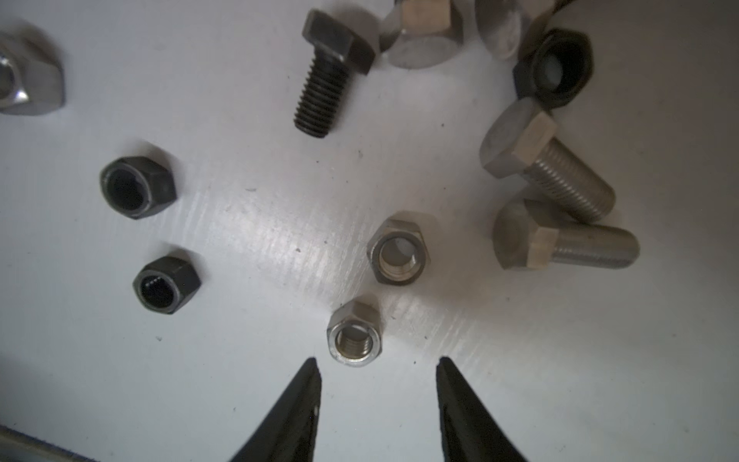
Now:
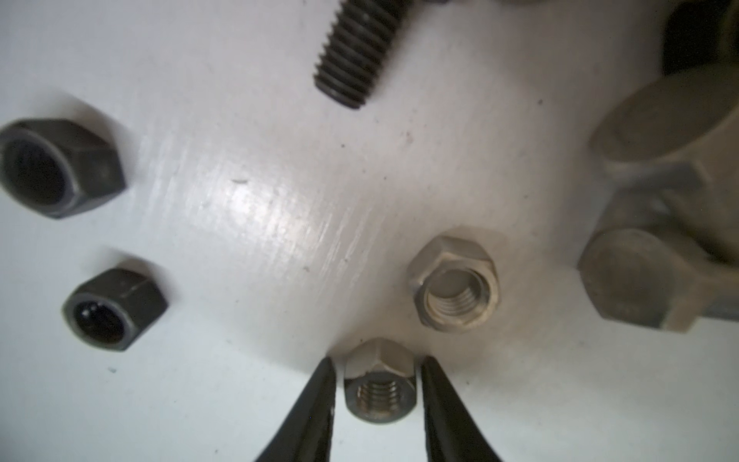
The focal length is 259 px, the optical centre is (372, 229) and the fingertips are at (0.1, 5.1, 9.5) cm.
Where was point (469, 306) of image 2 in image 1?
[411, 268]
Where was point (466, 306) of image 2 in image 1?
[409, 268]
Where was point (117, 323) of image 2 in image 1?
[168, 294]
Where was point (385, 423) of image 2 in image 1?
[360, 366]
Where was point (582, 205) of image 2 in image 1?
[485, 191]
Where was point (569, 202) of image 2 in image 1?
[476, 190]
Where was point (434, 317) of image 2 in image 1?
[386, 276]
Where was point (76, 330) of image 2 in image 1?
[140, 298]
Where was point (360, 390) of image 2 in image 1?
[338, 337]
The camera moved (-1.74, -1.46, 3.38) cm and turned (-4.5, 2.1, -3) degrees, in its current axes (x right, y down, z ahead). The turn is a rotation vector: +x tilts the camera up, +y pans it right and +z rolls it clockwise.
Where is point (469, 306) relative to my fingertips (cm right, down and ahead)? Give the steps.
Match in image 1: (411, 268)
Lens distortion: small
With the camera's turn undone = (411, 268) rotated by (4.5, -2.1, 3) degrees = (400, 249)
Parallax in x = 400 − 469 = -69 px
Pixels from centre = 400 − 372 = 28 px
Depth = (focal length × move right − pixels from centre × move ahead) ÷ parallax = (259 × (-1.74) − 28 × 3.38) ÷ (-69) = (-450.66 − 94.64) ÷ (-69) = -545.3 ÷ (-69) = 7.9 cm
Right of the camera ≈ 3.0 cm
Down from the camera ≈ 2.2 cm
From the fingertips = (right, down, depth) − fingertips = (3.0, 2.2, 7.9) − (0.1, 5.1, 9.5) = (2.9, -2.9, -1.6) cm
Would closing now pinch that exact spot? no
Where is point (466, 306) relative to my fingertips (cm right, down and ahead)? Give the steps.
Match in image 1: (409, 268)
Lens distortion: small
With the camera's turn undone = (409, 268) rotated by (4.5, -2.1, 3) degrees = (398, 249)
Parallax in x = 398 − 466 = -68 px
Pixels from centre = 398 − 372 = 26 px
Depth = (focal length × move right − pixels from centre × move ahead) ÷ parallax = (259 × (-1.74) − 26 × 3.38) ÷ (-68) = (-450.66 − 87.88) ÷ (-68) = -538.54 ÷ (-68) = 7.9 cm
Right of the camera ≈ 2.9 cm
Down from the camera ≈ 2.2 cm
From the fingertips = (right, down, depth) − fingertips = (2.9, 2.2, 7.9) − (0.1, 5.1, 9.5) = (2.8, -2.9, -1.6) cm
Would closing now pinch that exact spot? no
